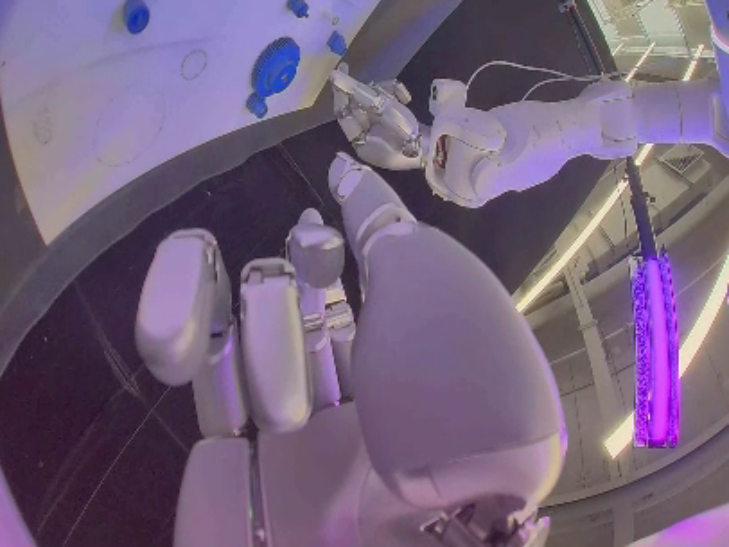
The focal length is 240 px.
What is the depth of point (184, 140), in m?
0.18
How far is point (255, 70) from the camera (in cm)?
20.1
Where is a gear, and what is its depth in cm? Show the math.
Location: (277, 65)
Edges: (264, 97), (287, 38)
Apparent size = √((287 − 264)² + (97 − 38)²) = 63 px
True size ≈ 5.8 cm
Distance = focal length × true size ÷ apparent size = 240 × 5.8 ÷ 63 = 22.1 cm
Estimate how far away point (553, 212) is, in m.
1.12
